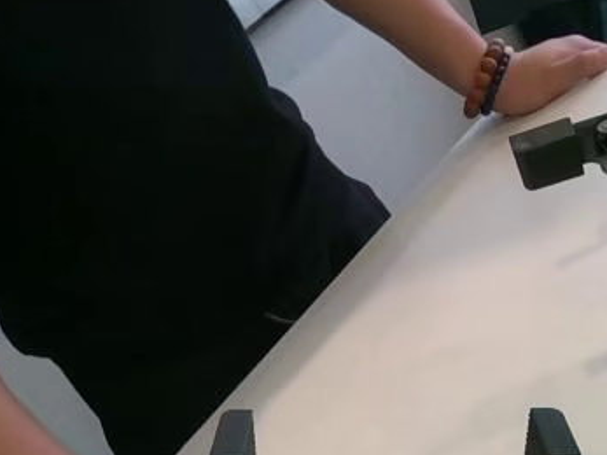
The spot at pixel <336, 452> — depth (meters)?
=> 0.396 meters
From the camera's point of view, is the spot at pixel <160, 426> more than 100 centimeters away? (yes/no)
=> No
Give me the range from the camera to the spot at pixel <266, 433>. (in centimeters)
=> 47.3 centimeters
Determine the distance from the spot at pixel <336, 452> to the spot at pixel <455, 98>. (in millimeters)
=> 1376 millimeters
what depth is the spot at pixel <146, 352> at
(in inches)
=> 24.3 inches
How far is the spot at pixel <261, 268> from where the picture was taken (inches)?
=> 24.5 inches
